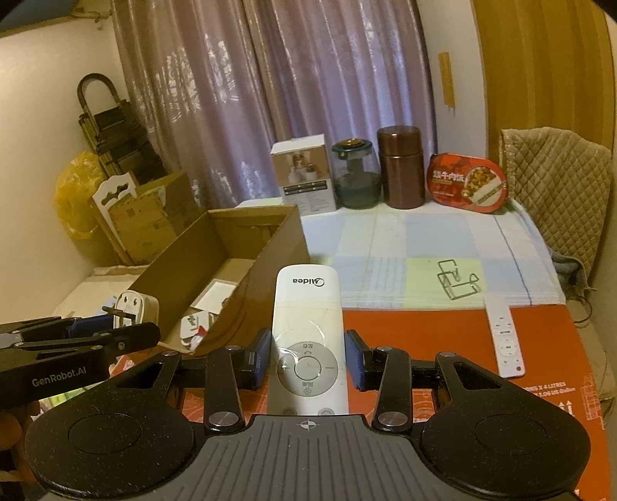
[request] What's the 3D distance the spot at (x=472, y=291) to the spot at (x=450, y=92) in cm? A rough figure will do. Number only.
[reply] 83
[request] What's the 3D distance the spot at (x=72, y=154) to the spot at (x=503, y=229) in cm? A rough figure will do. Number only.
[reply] 208
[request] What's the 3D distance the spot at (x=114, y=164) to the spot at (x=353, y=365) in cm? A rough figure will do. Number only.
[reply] 198
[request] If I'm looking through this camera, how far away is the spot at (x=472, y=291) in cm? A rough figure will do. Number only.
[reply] 43
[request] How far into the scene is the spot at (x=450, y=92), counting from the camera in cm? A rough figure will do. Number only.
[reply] 83
